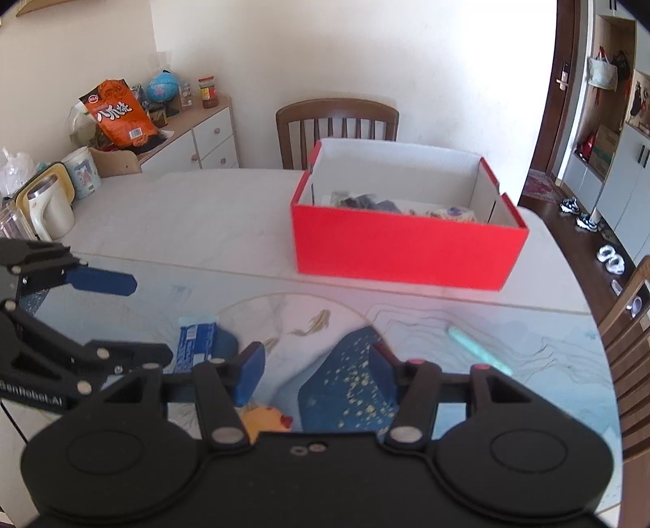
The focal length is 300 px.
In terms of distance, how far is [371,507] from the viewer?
3.7 cm

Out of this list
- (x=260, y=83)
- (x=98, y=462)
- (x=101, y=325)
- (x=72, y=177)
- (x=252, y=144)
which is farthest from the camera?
(x=252, y=144)

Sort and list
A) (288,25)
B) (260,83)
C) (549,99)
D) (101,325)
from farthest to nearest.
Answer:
(549,99) > (260,83) > (288,25) > (101,325)

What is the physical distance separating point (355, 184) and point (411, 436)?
1.623 ft

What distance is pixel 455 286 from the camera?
368 mm

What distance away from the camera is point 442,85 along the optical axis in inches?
34.97

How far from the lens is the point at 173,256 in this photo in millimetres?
436

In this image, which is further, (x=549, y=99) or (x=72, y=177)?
(x=549, y=99)

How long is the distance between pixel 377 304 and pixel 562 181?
304.2 centimetres

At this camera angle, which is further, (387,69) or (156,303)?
(387,69)

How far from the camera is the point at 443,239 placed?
1.029 ft

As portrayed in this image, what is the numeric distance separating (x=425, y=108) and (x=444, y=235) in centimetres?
93.1

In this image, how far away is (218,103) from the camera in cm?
107.5

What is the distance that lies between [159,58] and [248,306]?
1.30 metres

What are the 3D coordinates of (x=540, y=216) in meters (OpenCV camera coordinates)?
(1.705, -0.463, 1.817)

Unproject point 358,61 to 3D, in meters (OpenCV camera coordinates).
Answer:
(0.150, -0.790, 0.895)

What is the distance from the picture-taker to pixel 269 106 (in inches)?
43.00

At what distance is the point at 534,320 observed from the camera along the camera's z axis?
325 millimetres

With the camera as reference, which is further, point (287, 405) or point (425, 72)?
point (425, 72)

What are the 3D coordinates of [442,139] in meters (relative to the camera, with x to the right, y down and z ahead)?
(0.497, -0.549, 1.046)

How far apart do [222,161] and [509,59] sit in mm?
1217

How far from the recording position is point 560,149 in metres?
2.01

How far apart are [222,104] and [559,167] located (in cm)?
292.5
